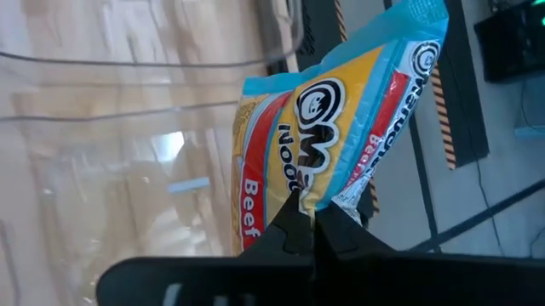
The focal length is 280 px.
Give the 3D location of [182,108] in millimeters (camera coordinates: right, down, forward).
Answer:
(-101, -51, 299)

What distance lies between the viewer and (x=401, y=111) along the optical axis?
0.292ft

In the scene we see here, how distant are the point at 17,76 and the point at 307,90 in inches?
11.00

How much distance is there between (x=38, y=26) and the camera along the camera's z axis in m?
0.248

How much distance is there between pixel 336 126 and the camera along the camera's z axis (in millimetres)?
89

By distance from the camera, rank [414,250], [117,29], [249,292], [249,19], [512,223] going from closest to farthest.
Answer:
[249,292] < [117,29] < [249,19] < [414,250] < [512,223]

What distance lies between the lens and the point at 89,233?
0.835 feet

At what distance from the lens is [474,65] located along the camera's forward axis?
6.181ft

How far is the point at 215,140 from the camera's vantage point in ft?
1.024

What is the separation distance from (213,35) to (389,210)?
1.421m

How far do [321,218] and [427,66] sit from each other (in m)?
0.058

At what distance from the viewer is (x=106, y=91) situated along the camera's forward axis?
0.268 m

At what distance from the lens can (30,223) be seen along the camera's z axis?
236 millimetres

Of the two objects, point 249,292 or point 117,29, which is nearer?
point 249,292

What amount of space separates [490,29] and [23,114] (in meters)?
2.410

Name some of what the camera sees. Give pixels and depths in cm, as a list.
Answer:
- light-blue Maruchan packet (341, 110): 8.8 cm

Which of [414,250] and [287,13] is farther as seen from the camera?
[414,250]

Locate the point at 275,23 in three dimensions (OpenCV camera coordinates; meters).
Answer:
(0.000, -0.170, 0.353)
